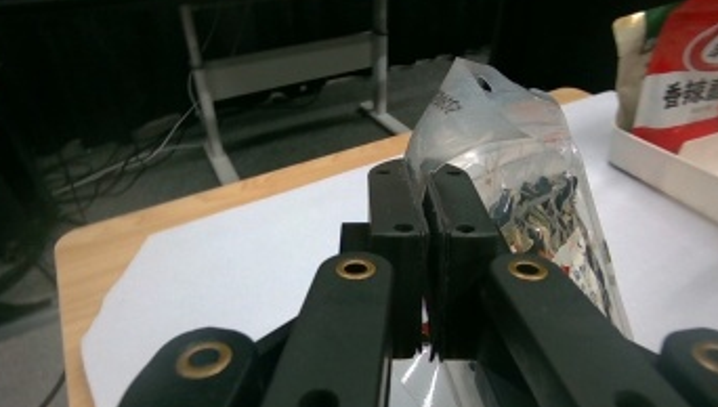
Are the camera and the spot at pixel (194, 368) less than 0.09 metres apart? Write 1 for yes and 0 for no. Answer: 1
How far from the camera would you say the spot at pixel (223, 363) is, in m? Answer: Roughly 0.060 metres from the viewpoint.
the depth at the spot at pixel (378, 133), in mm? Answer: Maybe 2078 millimetres.
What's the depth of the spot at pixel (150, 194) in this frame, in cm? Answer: The camera is 171.2 centimetres from the spot at pixel (150, 194).
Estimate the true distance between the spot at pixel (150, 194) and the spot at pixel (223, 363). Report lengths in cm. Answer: I get 181.4 centimetres.
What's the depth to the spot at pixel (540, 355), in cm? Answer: About 5.8 centimetres.
